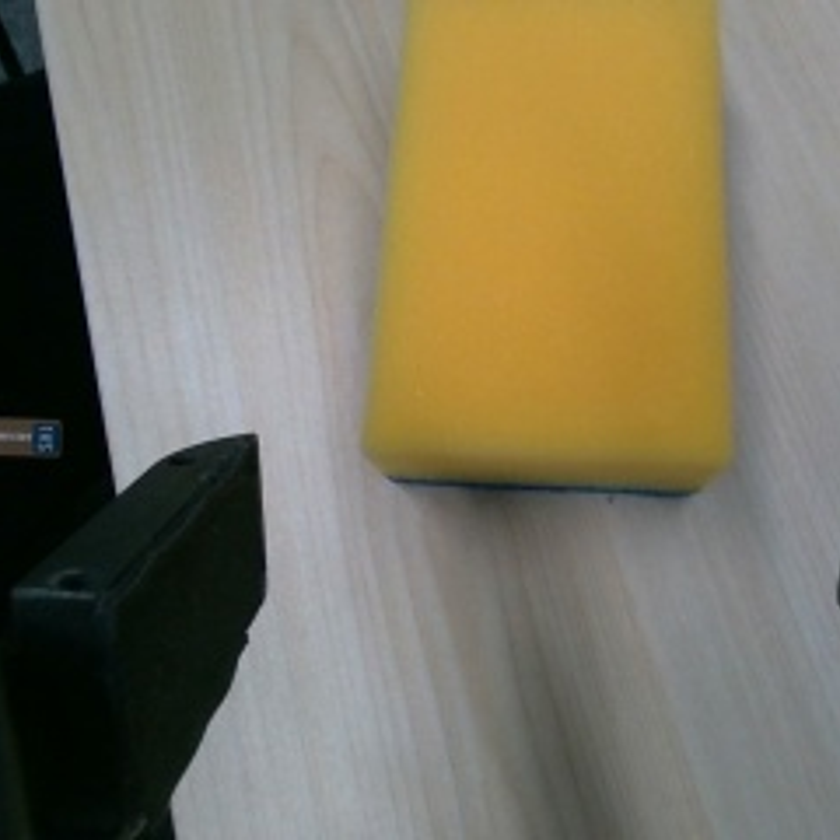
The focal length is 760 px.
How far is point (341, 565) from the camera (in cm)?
17.1
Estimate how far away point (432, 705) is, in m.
0.16
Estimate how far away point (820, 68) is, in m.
0.20
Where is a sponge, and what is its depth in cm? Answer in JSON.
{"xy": [554, 239], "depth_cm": 15.2}
